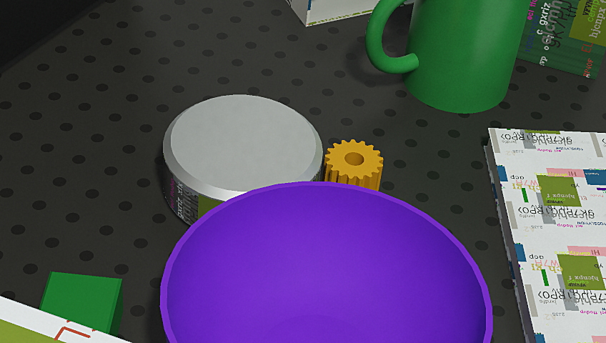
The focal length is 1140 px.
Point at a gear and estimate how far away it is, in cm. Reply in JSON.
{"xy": [353, 165], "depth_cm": 63.8}
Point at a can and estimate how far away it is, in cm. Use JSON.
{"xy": [235, 151], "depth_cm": 59.9}
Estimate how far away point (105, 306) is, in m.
0.53
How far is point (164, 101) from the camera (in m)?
0.68
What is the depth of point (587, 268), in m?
0.59
